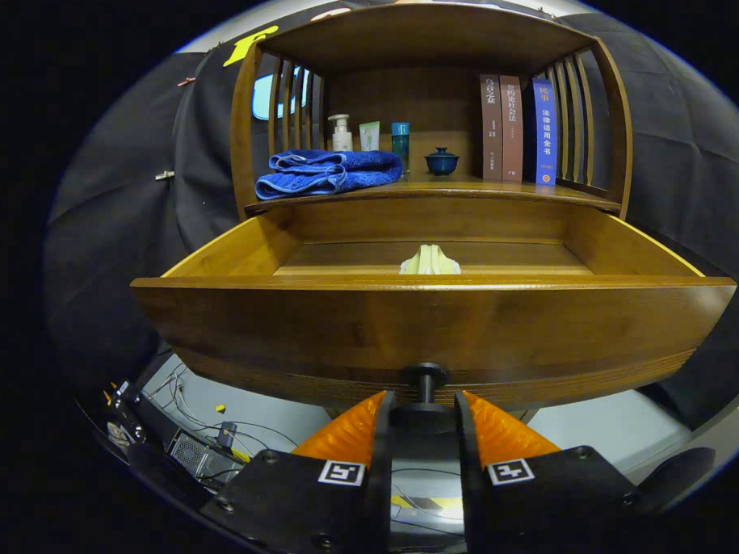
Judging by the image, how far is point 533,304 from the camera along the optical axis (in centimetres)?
11.1

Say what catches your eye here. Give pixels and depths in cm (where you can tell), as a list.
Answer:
- countertop (454, 190): 28.9 cm
- small box (195, 452)
- folded blue towel (329, 172)
- dark blue lidded cup (441, 161): 46.5 cm

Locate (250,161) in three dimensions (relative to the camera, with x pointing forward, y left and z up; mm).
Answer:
(338, 191, 198)

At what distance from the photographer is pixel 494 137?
37.1cm

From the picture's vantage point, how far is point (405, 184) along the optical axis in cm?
35.8

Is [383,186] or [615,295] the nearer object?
[615,295]

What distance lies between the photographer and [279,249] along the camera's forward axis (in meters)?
0.412

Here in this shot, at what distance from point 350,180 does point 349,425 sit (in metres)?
0.311

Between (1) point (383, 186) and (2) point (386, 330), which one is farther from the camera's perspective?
(1) point (383, 186)

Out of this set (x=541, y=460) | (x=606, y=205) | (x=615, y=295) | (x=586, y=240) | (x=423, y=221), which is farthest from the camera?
(x=423, y=221)

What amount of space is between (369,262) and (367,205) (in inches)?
4.59

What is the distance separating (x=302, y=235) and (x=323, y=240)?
0.142ft

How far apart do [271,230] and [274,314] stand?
28.1 centimetres

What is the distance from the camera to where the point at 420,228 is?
0.417 metres

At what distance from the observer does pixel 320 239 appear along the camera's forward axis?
1.554 ft

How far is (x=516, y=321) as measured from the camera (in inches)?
4.58

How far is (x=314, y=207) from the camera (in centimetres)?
44.1

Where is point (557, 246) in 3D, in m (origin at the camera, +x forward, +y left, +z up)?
(0.357, -0.308, 0.064)
